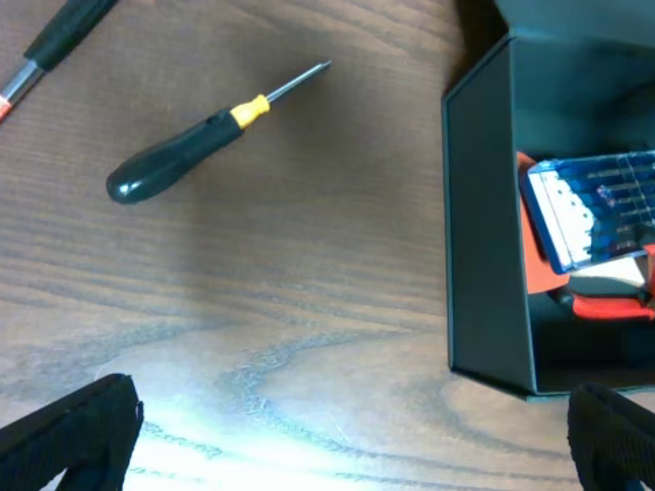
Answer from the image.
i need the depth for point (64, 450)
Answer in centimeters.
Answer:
7.5 cm.
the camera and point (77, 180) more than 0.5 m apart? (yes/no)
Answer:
No.
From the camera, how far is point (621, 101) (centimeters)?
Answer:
28.7 cm.
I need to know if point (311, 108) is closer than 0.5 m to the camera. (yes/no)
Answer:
Yes.
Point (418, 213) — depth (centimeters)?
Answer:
28.4 cm.
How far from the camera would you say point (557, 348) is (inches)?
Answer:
11.4 in.
